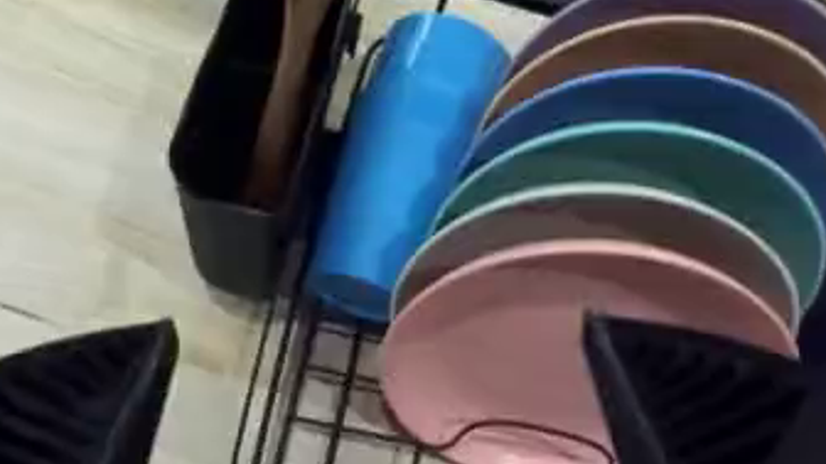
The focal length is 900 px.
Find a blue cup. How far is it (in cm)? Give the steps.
Location: (394, 155)
Edges: (335, 310), (457, 18)
Apparent span = sqrt((457 - 335)^2 + (310 - 18)^2) = 316 px
Actual span ≈ 16.3 cm
Depth = focal length * actual span / apparent span = 900 * 16.3 / 316 = 46.4 cm
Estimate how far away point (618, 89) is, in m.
0.367
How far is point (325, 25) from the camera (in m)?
0.411
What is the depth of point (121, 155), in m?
0.504
